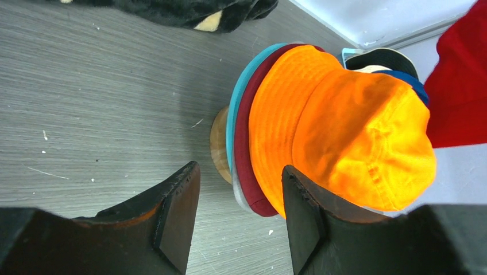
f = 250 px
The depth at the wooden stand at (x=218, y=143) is 37.8 centimeters.
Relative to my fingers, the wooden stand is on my left.
